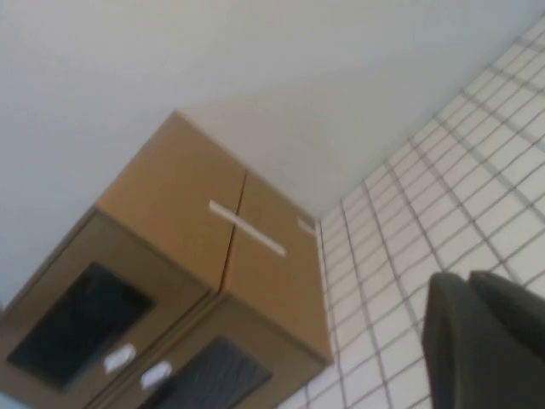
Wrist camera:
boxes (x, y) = (x=213, y=256)
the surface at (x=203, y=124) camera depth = 66.9 centimetres.
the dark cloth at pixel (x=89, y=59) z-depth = Not found.
